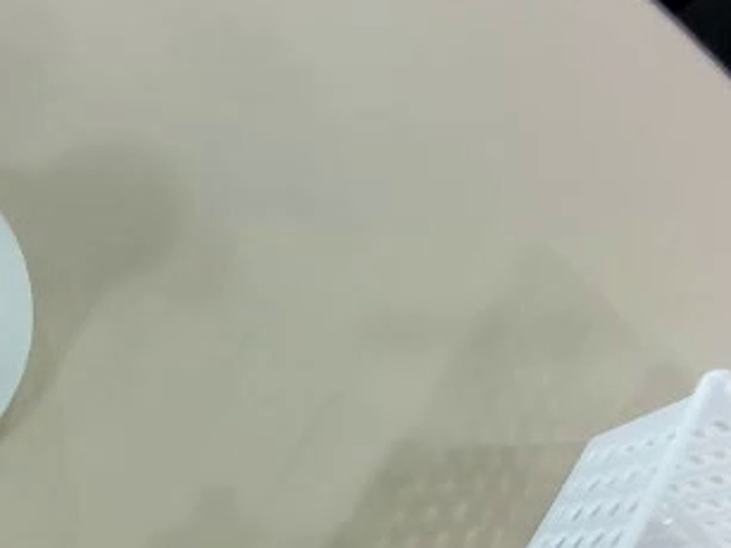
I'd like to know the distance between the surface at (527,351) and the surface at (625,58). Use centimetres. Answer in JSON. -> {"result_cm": 15}
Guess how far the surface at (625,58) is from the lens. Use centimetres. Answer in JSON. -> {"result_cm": 37}
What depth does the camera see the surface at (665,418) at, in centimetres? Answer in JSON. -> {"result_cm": 26}
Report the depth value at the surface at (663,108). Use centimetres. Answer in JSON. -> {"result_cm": 37}
